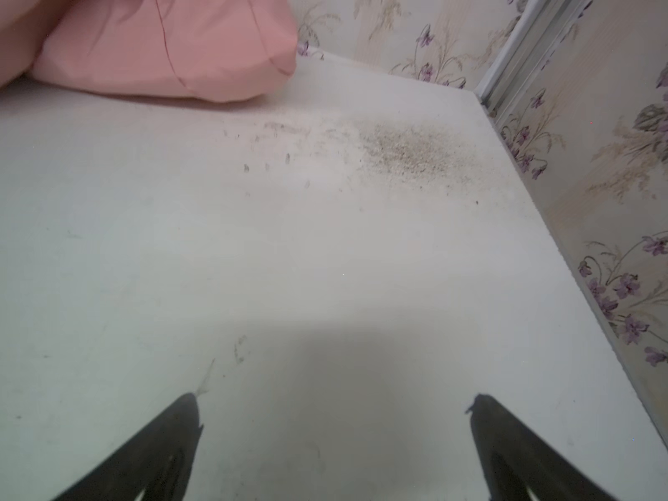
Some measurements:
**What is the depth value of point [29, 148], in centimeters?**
20.8cm or so.

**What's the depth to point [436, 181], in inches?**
11.3in or so.

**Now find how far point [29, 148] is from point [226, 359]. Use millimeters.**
Roughly 216mm in a straight line.

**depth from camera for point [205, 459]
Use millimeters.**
Its depth is about 138mm.

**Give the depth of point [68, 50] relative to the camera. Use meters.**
Around 0.197m.

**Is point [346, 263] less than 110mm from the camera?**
No

